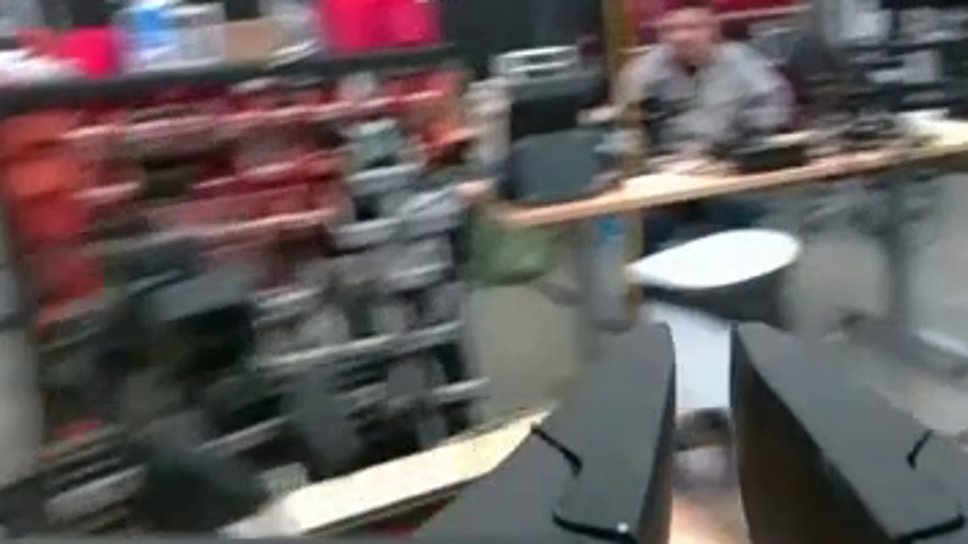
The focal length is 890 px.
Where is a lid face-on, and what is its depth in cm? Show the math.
Position in the image: (726, 258)
Edge pixels: (638, 281), (798, 241)
Apparent span = √((798 - 638)² + (281 - 241)²) = 165 px
Physical span ≈ 45.9 cm
Distance from the camera = focal length · physical span / apparent span = 890 · 45.9 / 165 = 247.6 cm
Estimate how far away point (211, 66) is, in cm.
205.3
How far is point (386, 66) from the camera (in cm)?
221.4
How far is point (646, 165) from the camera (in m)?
2.74
